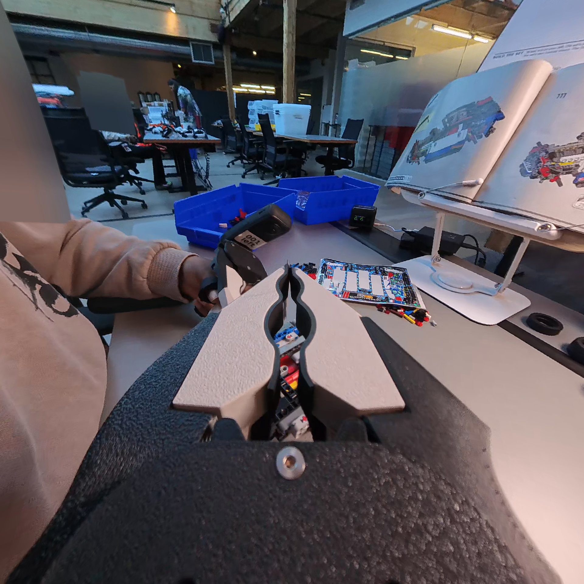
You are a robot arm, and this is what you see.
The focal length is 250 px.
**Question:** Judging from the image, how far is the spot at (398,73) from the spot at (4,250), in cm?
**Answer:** 584.5cm

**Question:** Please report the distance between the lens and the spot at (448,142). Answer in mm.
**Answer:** 428mm

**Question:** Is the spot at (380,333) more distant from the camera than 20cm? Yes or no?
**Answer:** no

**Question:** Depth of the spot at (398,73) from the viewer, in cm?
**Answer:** 422.1cm

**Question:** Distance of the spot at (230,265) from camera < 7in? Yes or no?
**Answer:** no

